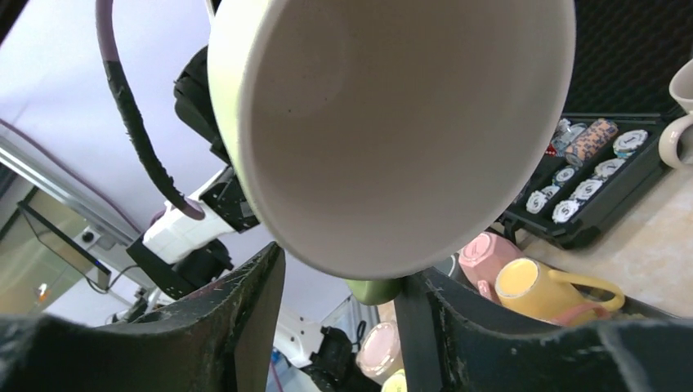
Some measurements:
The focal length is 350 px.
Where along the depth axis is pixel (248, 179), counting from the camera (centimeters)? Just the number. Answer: 6.6
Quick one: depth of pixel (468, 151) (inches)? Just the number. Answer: 4.0
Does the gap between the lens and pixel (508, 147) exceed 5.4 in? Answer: No
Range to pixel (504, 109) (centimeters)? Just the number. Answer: 9.3
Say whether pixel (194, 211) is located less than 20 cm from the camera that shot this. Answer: No
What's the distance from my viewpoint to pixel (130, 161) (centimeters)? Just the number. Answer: 79.7
